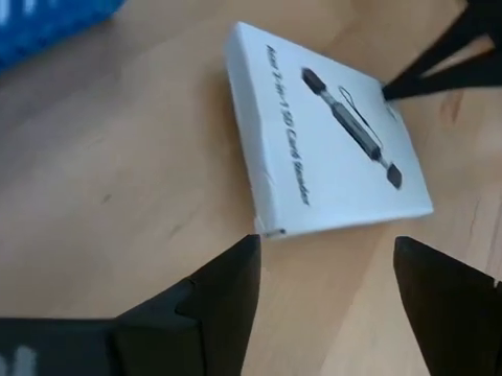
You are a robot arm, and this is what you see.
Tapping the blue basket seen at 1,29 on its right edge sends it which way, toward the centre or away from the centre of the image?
Away from the centre.
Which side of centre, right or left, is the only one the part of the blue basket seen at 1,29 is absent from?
Right.
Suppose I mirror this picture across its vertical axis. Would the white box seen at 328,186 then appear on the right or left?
Left.
